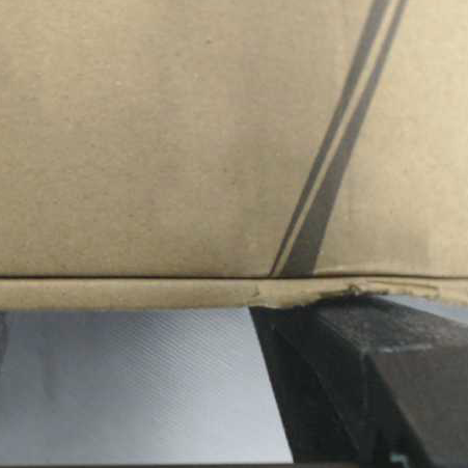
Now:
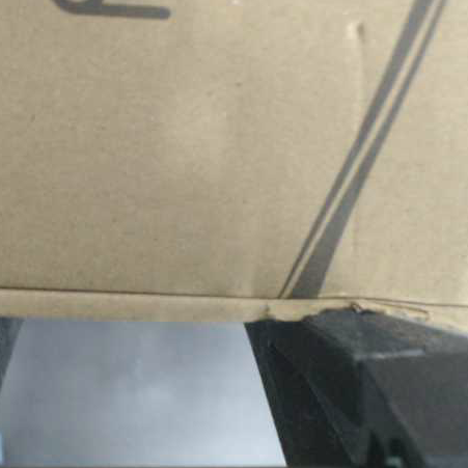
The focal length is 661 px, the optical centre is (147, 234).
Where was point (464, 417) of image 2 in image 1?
on the gripper
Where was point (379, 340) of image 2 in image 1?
on the gripper
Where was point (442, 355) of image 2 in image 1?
on the gripper
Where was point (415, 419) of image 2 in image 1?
on the gripper
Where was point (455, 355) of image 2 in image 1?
on the gripper
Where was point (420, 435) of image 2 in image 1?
on the gripper
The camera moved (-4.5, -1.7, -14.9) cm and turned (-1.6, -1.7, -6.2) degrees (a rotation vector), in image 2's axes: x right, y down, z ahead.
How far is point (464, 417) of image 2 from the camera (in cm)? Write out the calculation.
Match in image 1: it moves with the camera, so can't triangulate
Depth ≈ 7.5 cm
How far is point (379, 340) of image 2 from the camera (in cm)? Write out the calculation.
Match in image 1: it moves with the camera, so can't triangulate
Depth ≈ 9.2 cm
